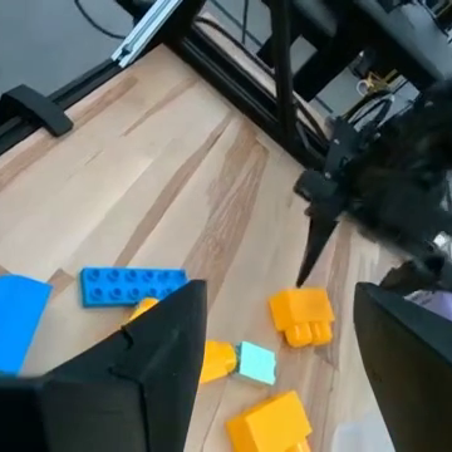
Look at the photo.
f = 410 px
Looking down the gripper's axis, the fingertips are behind the blue brick at [116, 286] by 0.203 meters.
Relative to the gripper, the blue brick at [116, 286] is on the left.
